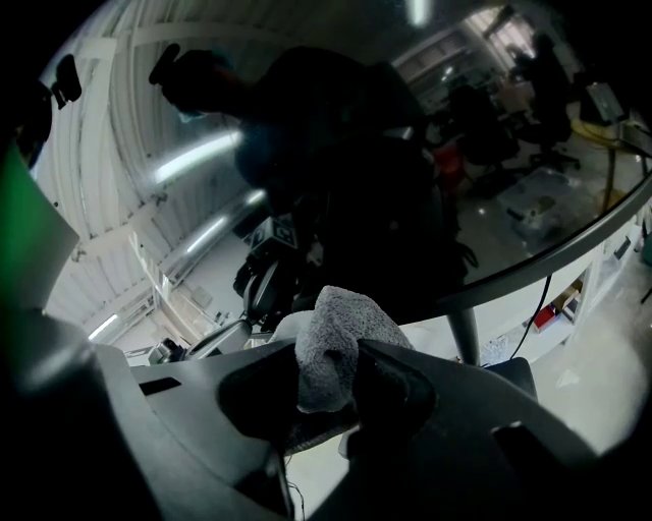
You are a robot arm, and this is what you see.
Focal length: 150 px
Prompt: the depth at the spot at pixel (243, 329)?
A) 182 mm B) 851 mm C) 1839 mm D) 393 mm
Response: A)

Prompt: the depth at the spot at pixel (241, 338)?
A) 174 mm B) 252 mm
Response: A)

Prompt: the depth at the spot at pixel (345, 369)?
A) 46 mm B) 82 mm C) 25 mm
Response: B)

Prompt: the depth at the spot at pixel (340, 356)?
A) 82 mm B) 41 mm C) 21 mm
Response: A)

